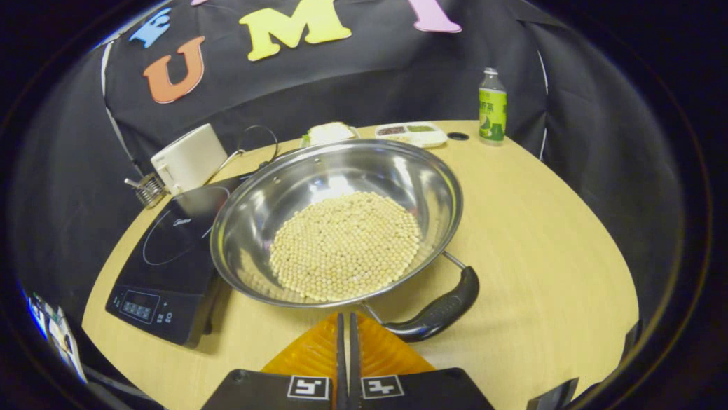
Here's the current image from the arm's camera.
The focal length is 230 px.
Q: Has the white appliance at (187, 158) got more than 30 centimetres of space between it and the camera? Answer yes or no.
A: Yes.
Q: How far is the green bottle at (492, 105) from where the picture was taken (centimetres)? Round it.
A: 37 centimetres, roughly.
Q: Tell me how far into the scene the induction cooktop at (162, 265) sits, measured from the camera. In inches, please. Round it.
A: It's about 8 inches away.
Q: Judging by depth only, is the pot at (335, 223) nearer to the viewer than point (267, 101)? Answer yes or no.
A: Yes.
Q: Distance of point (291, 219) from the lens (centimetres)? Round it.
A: Around 30 centimetres.
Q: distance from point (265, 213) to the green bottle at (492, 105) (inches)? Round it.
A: Around 19 inches.
